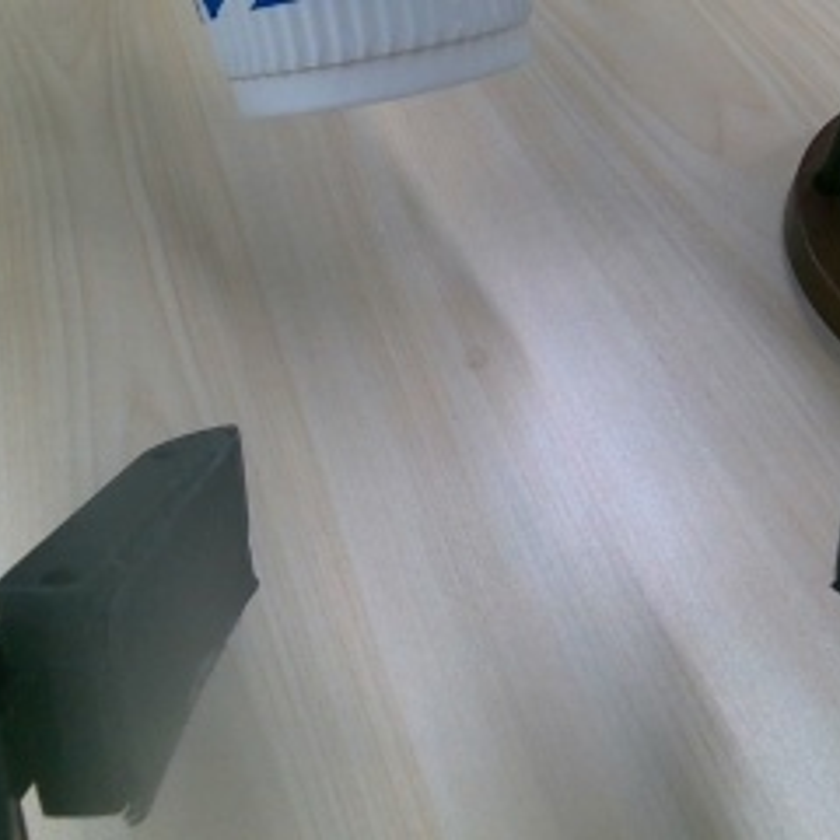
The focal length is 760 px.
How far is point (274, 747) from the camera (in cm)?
14.1
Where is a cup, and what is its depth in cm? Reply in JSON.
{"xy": [313, 54], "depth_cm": 12.1}
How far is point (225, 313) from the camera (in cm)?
19.5
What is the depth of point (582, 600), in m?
0.151
